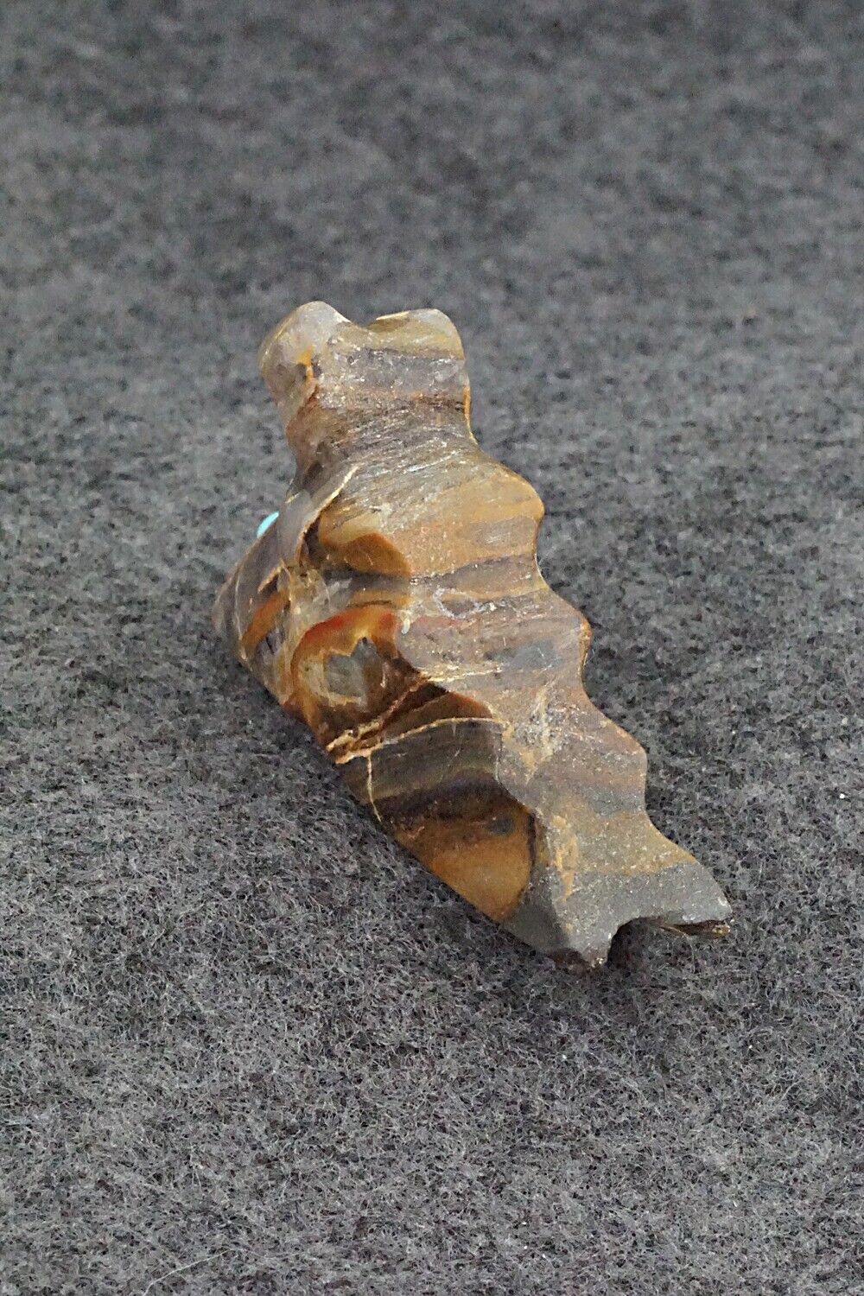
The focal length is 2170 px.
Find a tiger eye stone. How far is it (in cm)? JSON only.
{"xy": [447, 644], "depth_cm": 13.8}
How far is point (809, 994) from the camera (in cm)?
14.0
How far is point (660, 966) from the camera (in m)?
0.14
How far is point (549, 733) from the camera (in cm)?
13.7
